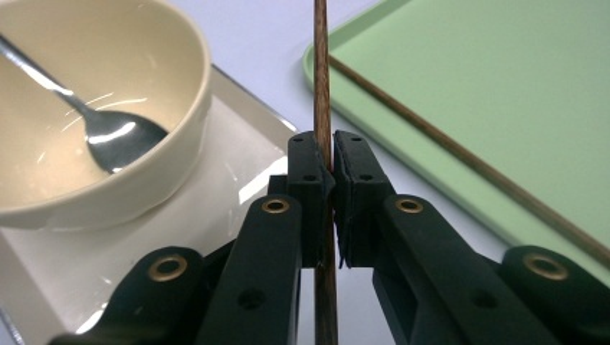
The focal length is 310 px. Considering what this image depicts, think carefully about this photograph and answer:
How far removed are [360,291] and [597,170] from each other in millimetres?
178

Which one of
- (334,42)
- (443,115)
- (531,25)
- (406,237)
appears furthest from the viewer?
(531,25)

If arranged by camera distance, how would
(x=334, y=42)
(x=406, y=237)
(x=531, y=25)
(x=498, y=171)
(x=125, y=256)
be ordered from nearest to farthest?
(x=406, y=237) < (x=125, y=256) < (x=498, y=171) < (x=334, y=42) < (x=531, y=25)

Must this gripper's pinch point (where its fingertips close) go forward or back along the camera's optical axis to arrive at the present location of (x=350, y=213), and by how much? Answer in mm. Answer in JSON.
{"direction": "back", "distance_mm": 24}

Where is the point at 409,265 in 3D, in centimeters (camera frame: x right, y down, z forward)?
(2.1, 1.8, 6.2)

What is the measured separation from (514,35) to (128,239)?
331 millimetres

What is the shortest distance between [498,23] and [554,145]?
0.135 metres

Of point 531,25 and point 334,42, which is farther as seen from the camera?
point 531,25

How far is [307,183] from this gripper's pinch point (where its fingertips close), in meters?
0.027

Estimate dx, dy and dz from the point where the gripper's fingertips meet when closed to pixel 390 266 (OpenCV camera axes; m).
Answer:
(0.016, 0.027, -0.032)

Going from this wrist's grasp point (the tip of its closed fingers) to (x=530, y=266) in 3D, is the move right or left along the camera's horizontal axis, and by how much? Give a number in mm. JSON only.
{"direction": "right", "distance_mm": 39}

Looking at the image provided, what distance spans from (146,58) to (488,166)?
0.690 ft

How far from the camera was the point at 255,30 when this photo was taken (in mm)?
252

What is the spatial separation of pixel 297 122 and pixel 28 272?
0.160 meters

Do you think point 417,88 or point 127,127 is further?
point 417,88

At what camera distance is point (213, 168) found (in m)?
0.182

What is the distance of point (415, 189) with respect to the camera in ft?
0.609

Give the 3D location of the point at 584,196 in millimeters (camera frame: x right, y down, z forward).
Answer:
(170, 14, 189)

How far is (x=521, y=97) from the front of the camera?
0.753ft

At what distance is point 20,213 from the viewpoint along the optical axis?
9.5cm

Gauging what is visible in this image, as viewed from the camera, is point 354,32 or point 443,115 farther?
point 354,32

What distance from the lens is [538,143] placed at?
0.208 meters

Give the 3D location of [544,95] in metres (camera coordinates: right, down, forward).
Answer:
(0.180, -0.058, 0.232)

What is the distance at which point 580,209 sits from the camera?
7.24 inches

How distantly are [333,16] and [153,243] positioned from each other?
0.228 meters

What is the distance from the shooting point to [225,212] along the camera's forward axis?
16.9 cm

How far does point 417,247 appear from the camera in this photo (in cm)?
6.2
